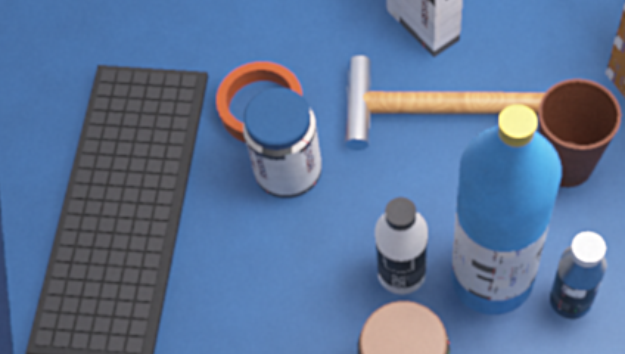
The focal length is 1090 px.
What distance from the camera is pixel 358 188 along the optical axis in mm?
1207

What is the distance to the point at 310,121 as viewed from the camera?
1.12 m

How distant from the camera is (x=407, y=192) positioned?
120.0 centimetres

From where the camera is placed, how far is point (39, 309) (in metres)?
1.15

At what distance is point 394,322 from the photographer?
1009 mm

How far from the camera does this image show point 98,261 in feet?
3.84

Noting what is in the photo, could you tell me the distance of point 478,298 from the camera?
1.09 meters
